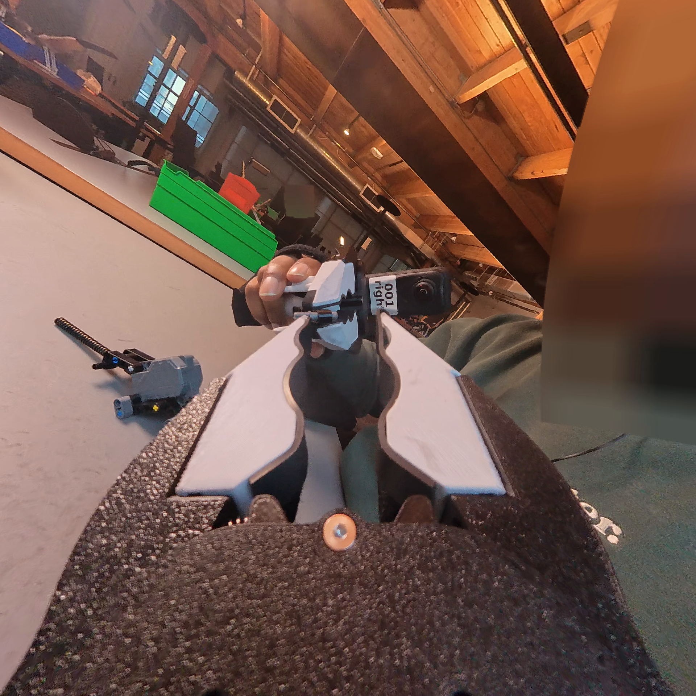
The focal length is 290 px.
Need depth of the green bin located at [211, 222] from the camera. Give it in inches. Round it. 27 in
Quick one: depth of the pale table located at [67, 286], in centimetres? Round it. 30 cm
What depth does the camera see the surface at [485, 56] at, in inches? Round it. 120 in
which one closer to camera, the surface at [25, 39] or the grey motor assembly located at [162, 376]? the grey motor assembly located at [162, 376]
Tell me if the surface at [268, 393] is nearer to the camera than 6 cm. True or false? false
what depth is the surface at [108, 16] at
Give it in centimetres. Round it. 345 cm
